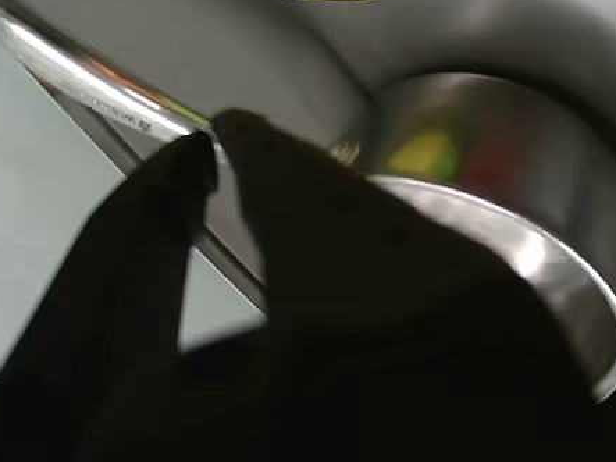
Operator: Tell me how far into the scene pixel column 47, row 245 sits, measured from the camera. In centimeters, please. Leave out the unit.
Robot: 53.2
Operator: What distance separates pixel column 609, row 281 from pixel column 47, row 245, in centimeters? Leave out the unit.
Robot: 48.4
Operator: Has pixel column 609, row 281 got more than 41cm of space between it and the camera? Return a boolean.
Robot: False
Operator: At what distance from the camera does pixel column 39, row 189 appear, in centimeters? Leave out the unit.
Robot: 53.5
